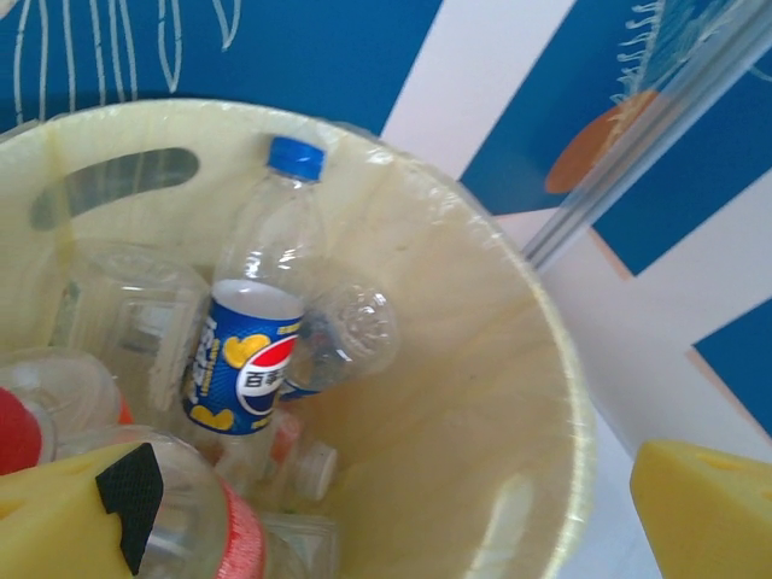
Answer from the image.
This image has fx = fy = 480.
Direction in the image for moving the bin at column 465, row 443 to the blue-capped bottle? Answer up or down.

Up

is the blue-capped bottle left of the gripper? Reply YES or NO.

YES

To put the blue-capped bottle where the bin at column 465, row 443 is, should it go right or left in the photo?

Right

